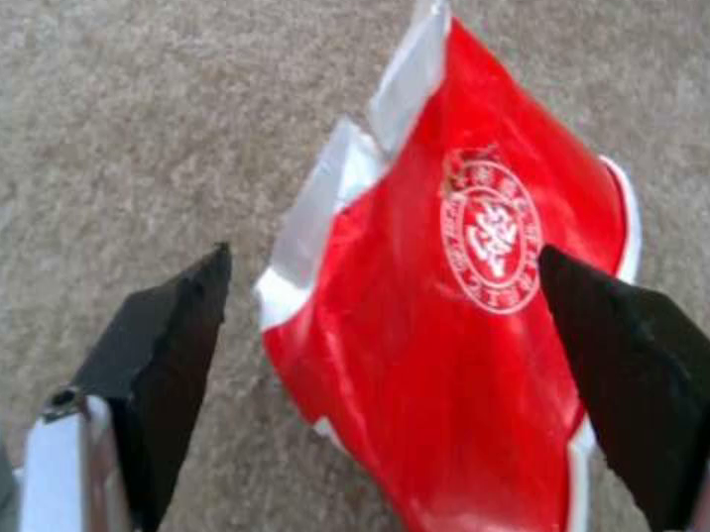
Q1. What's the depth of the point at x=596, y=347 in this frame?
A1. 11.0 centimetres

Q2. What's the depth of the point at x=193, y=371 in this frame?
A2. 10.8 centimetres

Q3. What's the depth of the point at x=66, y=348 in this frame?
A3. 14.2 centimetres

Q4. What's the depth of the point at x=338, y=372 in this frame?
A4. 11.5 centimetres

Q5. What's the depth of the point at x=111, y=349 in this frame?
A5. 9.0 centimetres

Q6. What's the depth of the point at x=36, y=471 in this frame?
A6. 6.8 centimetres

